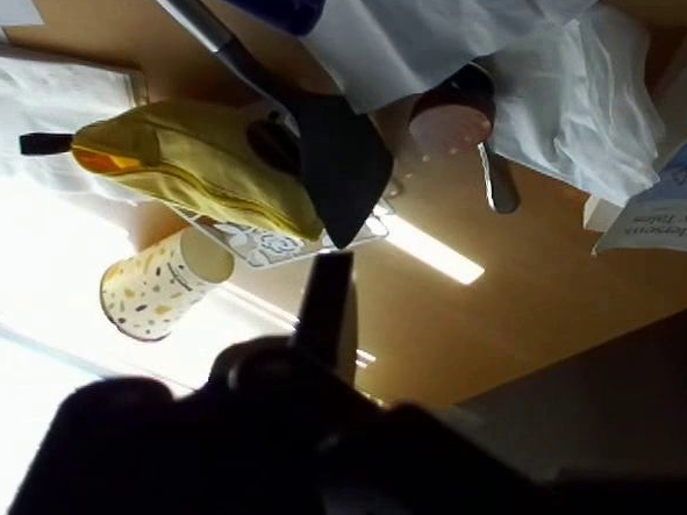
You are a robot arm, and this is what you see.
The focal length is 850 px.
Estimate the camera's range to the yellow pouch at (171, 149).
24.4 inches
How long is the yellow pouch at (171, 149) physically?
6.3 inches
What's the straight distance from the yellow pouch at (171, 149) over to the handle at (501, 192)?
10.2 inches
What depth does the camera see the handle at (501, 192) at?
27.4 inches
